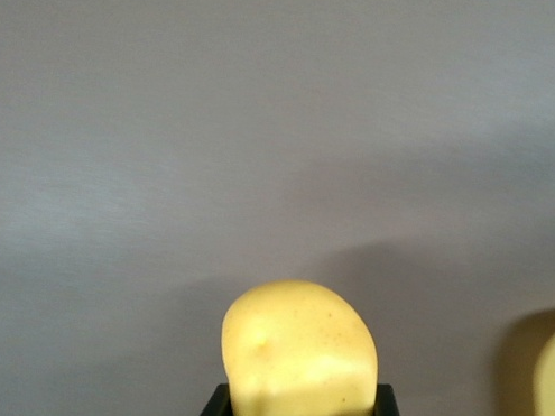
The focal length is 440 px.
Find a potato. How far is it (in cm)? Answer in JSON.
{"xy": [297, 345], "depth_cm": 14.4}
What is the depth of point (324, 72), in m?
0.231
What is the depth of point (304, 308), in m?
0.152
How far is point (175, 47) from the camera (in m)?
0.225
